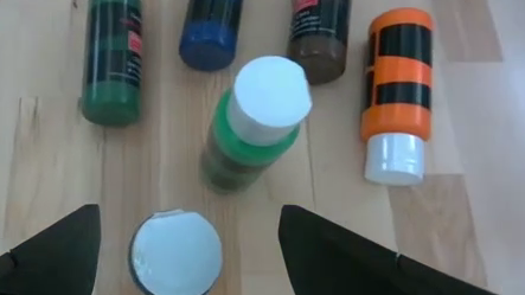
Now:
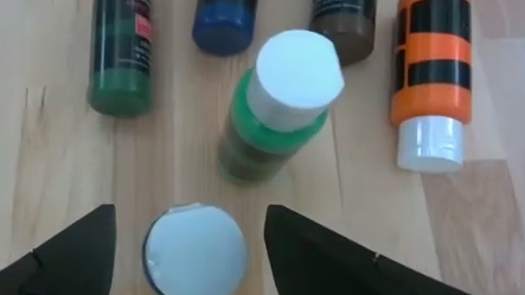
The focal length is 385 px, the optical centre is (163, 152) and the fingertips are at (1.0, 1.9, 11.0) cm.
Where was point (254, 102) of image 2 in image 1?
[232, 119]
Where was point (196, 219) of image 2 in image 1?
[178, 224]
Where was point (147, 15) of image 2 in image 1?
[138, 31]
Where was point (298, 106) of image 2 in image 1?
[270, 124]
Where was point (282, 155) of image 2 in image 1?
[258, 167]
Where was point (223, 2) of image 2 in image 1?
[208, 23]
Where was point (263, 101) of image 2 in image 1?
[240, 118]
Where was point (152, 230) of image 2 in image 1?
[138, 233]
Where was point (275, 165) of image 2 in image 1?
[252, 175]
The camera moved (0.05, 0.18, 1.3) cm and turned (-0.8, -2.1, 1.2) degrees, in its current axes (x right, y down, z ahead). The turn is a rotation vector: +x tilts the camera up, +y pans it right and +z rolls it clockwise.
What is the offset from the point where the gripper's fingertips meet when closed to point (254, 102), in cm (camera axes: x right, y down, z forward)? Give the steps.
Same point in image 1: (232, 119)
Lens distortion: small
With the camera's turn undone = (232, 119) rotated by (0.8, 2.1, -1.2) degrees = (246, 112)
Shift in y = 112 - 102 = 10 px
Pixels from centre = 112 - 152 = -40 px
Depth = (focal length · move down - pixels from centre · move ahead) / shift = (385 · 0.18 - (-40) · 1.3) / 10 = (69.3 - (-52)) / 10 = 121.3 / 10 = 12.1 cm
Right of the camera = (x - centre x) · depth / focal length = (254 - 163) · 12.1 / 385 = 2.9 cm
Down from the camera = (y - centre y) · depth / focal length = (102 - 152) · 12.1 / 385 = -1.6 cm
From the fingertips = (right, down, depth) - fingertips = (2.9, -1.6, 12.1) - (1.0, 1.9, 11.0) = (1.9, -3.5, 1.1) cm
Between the fingers? no
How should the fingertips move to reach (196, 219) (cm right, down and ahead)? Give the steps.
Same point in image 1: (178, 224)
Lens distortion: small
With the camera's turn undone = (178, 224) rotated by (0.8, 2.1, -1.2) degrees = (194, 218)
Shift in x = 194 - 196 = -2 px, too small to triangulate
Depth by eye ≈ 10.4 cm
Right of the camera = (x - centre x) · depth / focal length = (196 - 163) · 10.4 / 385 = 0.9 cm
Down from the camera = (y - centre y) · depth / focal length = (219 - 152) · 10.4 / 385 = 1.8 cm
From the fingertips = (right, down, depth) - fingertips = (0.9, 1.8, 10.4) - (1.0, 1.9, 11.0) = (-0.1, -0.1, -0.6) cm
Between the fingers? yes
